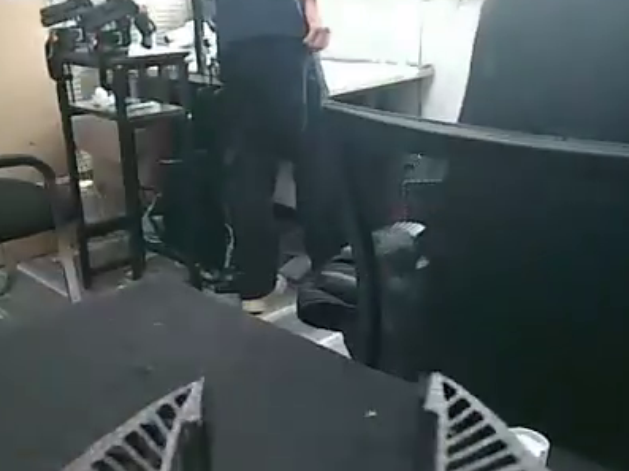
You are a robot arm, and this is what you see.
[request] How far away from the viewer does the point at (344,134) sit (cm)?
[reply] Somewhere near 75.2 centimetres.
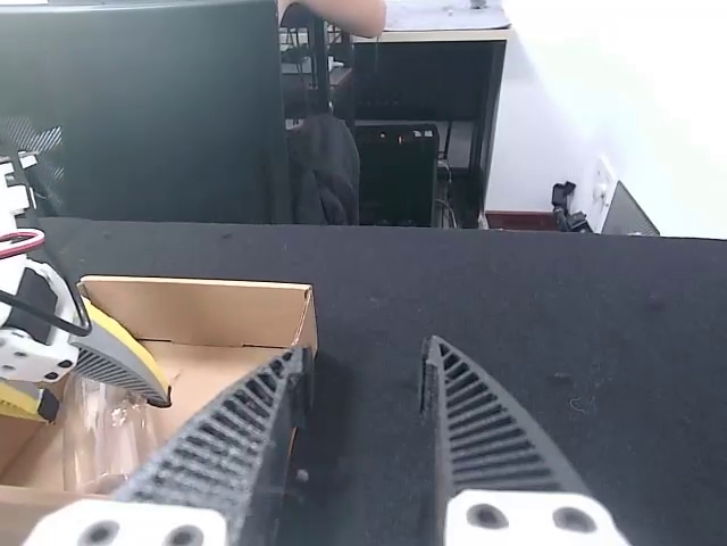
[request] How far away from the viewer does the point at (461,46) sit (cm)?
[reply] Somewhere near 146.9 centimetres.
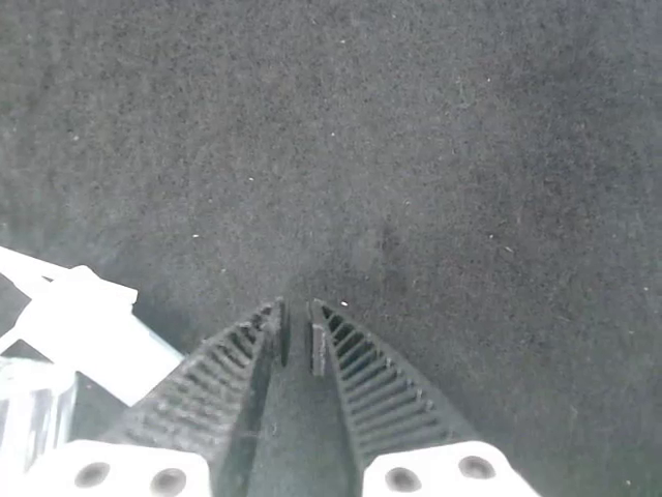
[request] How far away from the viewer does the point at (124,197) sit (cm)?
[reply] Somewhere near 15.2 centimetres.
